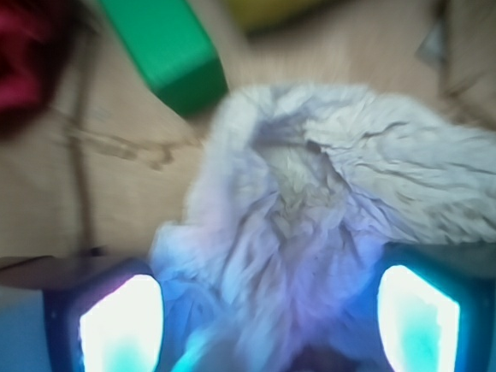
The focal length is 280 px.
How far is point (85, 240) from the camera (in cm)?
7.8
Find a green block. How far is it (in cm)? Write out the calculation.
Location: (168, 44)
Endpoints: (126, 47), (191, 10)
Span in the image = √((191 - 126)² + (47 - 10)²) = 75 px
True span ≈ 1.4 cm
Depth = focal length · true span / span in the image = 280 · 1.4 / 75 = 5.2 cm
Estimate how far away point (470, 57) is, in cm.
7.0
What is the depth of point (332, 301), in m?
0.071
